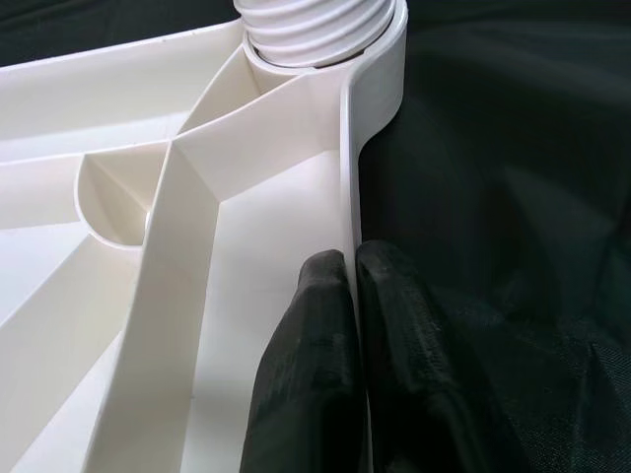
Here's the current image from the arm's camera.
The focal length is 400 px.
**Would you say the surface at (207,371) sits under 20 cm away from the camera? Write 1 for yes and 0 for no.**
1

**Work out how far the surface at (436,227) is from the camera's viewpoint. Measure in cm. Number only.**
15.0

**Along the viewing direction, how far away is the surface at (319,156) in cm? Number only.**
16.8

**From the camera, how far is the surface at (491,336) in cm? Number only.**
12.4

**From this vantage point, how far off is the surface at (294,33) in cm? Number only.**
13.3

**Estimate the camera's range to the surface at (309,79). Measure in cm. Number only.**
14.2

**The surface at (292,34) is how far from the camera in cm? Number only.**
13.4

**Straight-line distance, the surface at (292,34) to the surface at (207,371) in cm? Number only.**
11.4

